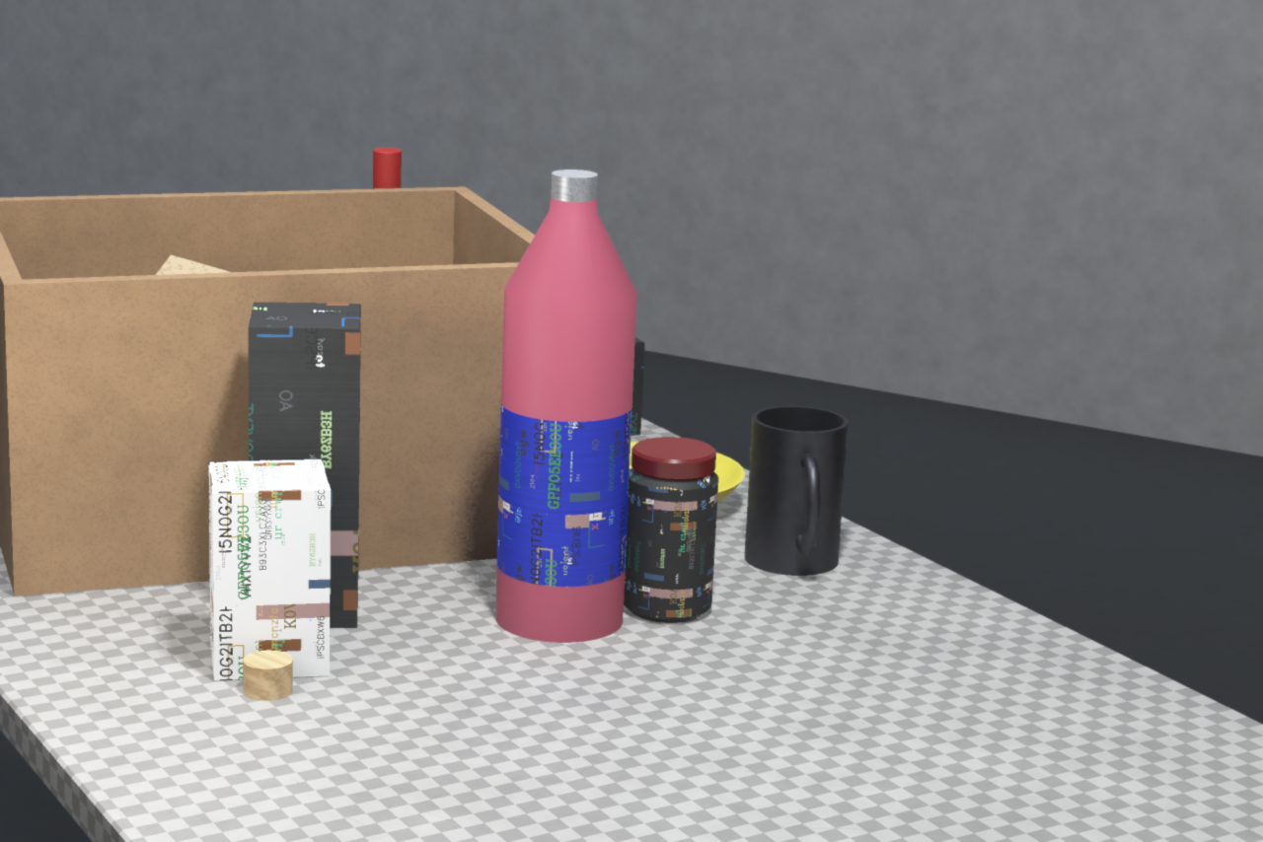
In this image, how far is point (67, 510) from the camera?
1626 millimetres

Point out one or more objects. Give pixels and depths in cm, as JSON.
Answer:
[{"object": "bottle", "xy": [565, 426], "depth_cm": 154.9}, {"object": "jar", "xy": [671, 529], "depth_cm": 161.0}]

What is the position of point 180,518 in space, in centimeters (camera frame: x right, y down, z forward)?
(-31.5, 6.8, 165.5)

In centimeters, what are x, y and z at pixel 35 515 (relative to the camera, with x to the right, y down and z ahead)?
(-40.8, 6.4, 162.0)

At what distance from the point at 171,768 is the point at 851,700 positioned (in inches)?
17.00

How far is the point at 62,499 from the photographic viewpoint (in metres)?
1.623

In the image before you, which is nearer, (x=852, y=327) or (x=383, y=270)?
(x=383, y=270)

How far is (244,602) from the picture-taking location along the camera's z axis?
4.896 ft

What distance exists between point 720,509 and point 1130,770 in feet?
1.729

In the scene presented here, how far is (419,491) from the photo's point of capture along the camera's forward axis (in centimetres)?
170.9

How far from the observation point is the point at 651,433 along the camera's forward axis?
2.079 meters

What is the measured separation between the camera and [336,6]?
5.353m

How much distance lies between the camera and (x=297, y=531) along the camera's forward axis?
148.6 centimetres

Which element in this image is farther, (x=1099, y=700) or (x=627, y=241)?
(x=627, y=241)

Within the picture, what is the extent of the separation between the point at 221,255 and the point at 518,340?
44.8 cm

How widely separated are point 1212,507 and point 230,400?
2934 millimetres

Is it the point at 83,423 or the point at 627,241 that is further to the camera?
the point at 627,241

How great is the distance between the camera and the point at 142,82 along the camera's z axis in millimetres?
5665
